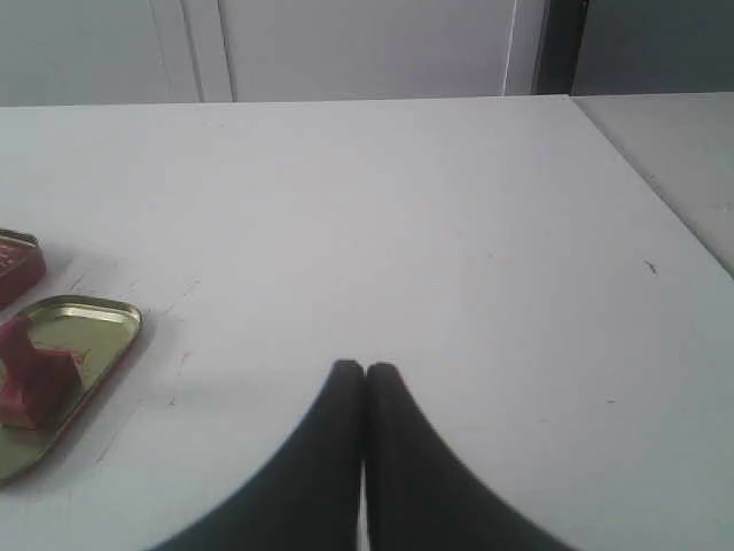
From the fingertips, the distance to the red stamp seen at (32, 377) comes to 272 mm.
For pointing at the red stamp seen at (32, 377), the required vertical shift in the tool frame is down.
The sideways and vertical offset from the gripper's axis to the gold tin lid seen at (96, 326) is 175 mm to the left and 107 mm down.
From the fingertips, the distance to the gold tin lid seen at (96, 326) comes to 314 mm.
